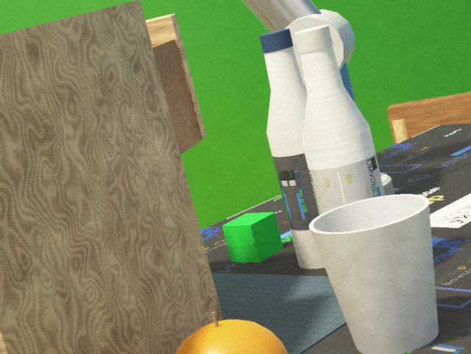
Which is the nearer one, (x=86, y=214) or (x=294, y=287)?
(x=86, y=214)

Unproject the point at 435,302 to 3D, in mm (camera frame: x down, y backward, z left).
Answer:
(93, -766, -148)

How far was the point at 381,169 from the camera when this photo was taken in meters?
1.377

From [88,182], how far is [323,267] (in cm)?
39.2

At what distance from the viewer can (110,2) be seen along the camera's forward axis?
13.204ft

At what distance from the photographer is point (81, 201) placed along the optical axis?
2.154 ft

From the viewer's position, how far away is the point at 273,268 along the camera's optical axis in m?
1.049

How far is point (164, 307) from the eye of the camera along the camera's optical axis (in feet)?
2.452

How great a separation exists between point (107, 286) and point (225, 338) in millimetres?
84

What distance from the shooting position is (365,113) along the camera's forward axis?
437.1cm

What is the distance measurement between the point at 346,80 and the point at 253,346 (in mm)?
541

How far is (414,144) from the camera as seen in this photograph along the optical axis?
1485 mm

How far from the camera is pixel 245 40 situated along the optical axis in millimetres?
4191

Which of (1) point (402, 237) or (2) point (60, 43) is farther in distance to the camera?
(1) point (402, 237)

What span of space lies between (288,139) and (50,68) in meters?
0.377

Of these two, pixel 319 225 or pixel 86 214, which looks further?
pixel 319 225

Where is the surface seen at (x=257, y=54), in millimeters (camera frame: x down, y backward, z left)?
(-497, -4212, -92)

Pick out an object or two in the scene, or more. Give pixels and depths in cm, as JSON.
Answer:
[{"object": "block", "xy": [252, 237], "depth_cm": 107.8}]
